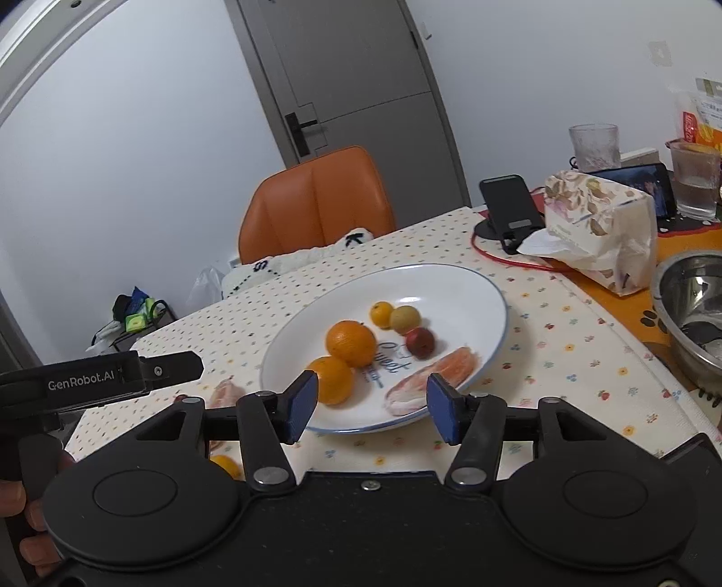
1. For my lab report, what is the width of the small red fruit at 419,341?
26 mm
2. The small red fruit at 419,341 and the tan round fruit at 404,319: distance?
39 mm
3. Compute the depth of the small red fruit at 419,341 in camera coordinates.
261 mm
